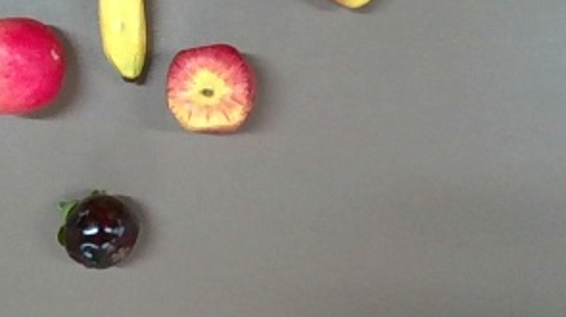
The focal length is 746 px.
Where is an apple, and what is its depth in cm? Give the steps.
Position in the image: (210, 85)
Opposite edges: (167, 89), (255, 89)
Size in the image = 255 − 167 = 88 px
Physical size ≈ 6.6 cm
Depth = focal length × physical size / size in the image = 746 × 6.6 / 88 = 55.9 cm
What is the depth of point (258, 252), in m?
0.64
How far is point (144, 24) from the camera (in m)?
0.58
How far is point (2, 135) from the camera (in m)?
0.62
